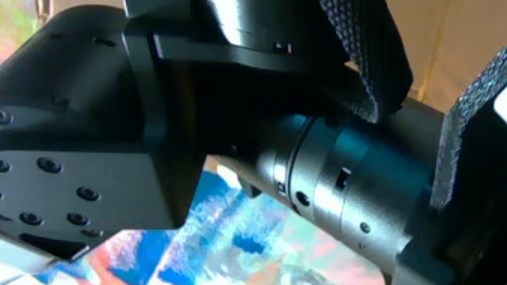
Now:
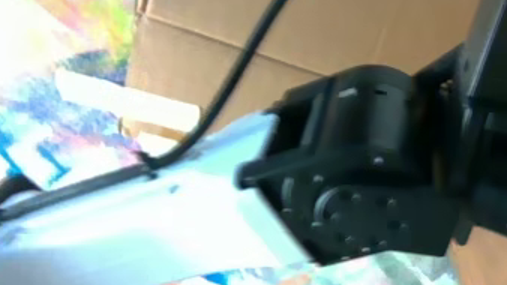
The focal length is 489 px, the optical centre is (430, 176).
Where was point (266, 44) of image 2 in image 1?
hidden
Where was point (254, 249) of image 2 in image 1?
moved
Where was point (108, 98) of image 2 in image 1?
hidden
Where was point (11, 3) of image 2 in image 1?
out of view
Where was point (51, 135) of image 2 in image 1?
out of view
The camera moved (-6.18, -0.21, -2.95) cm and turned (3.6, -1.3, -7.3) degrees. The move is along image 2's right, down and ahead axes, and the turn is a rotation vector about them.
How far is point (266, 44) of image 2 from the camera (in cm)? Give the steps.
In image 1: hidden, so can't triangulate
Estimated depth ≈ 82.2 cm
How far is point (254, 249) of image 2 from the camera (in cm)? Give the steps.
In image 1: it moved, so can't triangulate
Estimated depth ≈ 20.6 cm
